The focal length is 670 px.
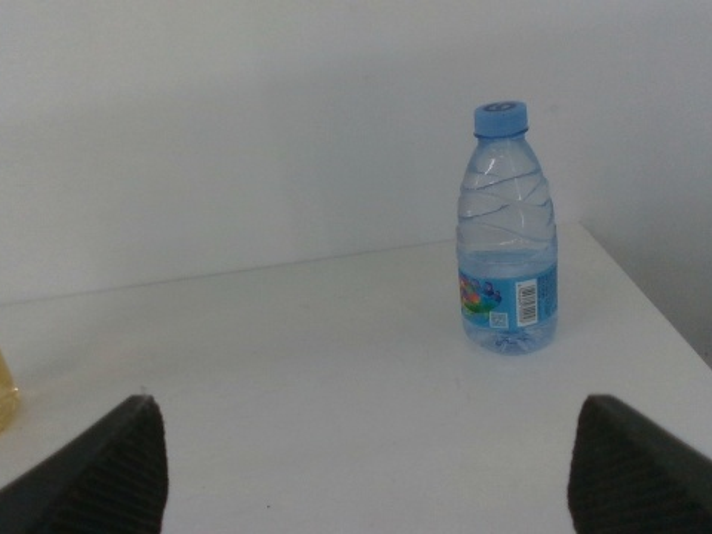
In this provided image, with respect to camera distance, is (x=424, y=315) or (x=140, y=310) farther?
(x=140, y=310)

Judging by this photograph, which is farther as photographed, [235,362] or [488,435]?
[235,362]

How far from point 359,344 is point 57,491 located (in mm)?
421

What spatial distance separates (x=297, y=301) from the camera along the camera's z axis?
0.569 m

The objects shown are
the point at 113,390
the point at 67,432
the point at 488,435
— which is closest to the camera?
the point at 488,435

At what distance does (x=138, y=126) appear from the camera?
1.927 ft

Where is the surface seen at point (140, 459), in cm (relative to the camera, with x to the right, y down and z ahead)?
(-3.3, 2.9, 10.1)

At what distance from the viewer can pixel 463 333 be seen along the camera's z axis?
497 millimetres

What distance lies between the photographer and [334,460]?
389 mm

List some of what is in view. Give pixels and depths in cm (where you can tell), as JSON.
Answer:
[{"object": "plain white wall", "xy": [230, 120], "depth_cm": 58.7}, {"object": "small clear water bottle", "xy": [506, 230]}]

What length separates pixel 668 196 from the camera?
63.0 centimetres

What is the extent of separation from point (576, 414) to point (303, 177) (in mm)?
325

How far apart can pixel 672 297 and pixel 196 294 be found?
464mm

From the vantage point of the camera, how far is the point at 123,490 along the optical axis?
0.095 meters

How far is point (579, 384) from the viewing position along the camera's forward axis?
424 mm

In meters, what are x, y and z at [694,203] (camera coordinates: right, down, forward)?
(0.313, -0.058, 0.634)

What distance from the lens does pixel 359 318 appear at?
0.532 meters

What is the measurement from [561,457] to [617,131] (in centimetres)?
34.4
